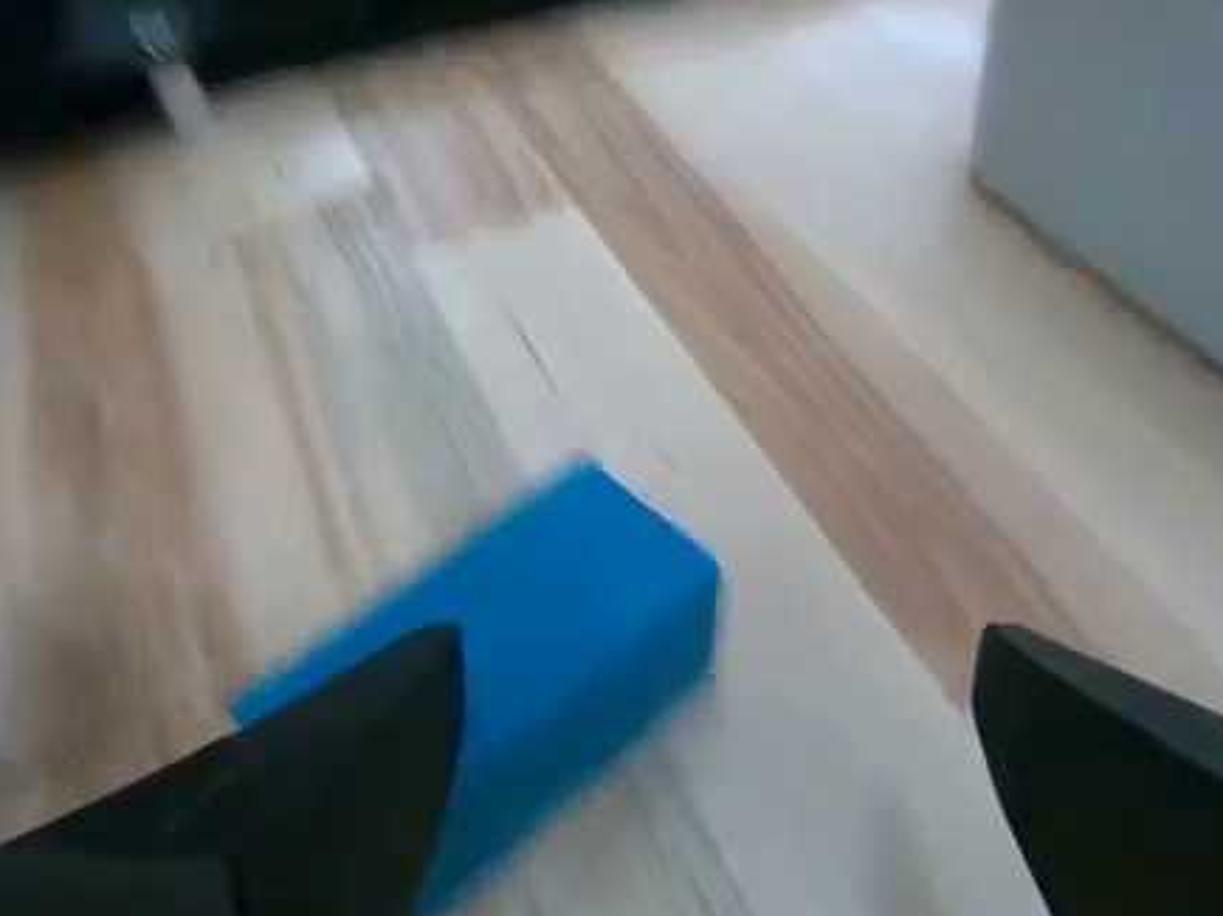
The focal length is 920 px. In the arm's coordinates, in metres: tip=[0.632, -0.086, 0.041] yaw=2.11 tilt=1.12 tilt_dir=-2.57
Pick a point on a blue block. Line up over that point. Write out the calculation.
Blue block: pixel (542, 660)
Going straight down, the gripper lands at: (725, 796)
Error right in the image ≈ -0.021 m
Error up in the image ≈ 0.001 m
Image right, in the arm's axes = (cos(yaw), sin(yaw)) = (cos(2.11), sin(2.11)) = (-0.513, 0.858)
Image up, in the arm's axes = (-sin(yaw), cos(yaw)) = (-0.858, -0.513)
Move = error right × image right + error up × image up = -0.021 × (-0.513, 0.858) + 0.001 × (-0.858, -0.513) = (0.010, -0.019) m
Goal = tip + move = (0.632, -0.086) + (0.010, -0.019) = (0.642, -0.105) m
Distance to move = √(0.010² + (-0.019)²) = 0.021 m
Lined up before the move (within 0.02 m)? 0.021 ≥ 0.02, so no
